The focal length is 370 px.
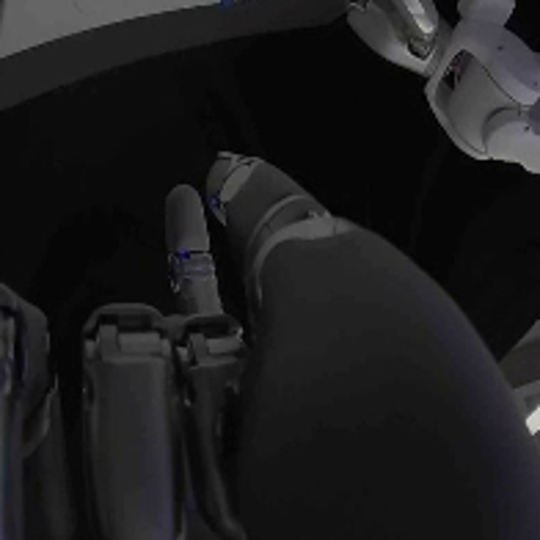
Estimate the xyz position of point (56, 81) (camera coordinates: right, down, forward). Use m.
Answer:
(-0.222, -0.158, 0.330)

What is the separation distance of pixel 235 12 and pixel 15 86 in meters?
0.297

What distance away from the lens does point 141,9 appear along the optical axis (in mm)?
308

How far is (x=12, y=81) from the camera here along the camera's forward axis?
0.898 feet

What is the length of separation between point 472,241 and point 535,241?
265 mm

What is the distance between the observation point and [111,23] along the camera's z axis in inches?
11.91

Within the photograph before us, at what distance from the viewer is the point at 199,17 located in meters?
0.414

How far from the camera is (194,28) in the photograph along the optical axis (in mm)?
435

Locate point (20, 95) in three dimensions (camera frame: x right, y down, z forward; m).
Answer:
(-0.246, -0.140, 0.303)

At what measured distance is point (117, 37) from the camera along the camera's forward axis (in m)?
0.333

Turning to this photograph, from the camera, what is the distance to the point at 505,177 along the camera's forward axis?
3.015 feet

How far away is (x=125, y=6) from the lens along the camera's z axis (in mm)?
287

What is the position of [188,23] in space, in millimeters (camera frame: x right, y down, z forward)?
(-100, -243, 412)

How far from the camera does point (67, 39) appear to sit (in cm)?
28.3
